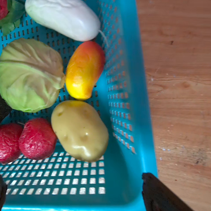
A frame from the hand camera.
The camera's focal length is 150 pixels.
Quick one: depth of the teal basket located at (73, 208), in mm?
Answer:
147 millimetres
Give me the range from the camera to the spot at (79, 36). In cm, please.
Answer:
19.4 centimetres
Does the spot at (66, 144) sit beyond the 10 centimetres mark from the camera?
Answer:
yes
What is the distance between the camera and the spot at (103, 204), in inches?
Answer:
5.9 inches
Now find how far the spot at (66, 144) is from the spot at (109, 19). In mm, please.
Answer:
159 millimetres
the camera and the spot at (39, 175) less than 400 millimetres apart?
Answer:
yes
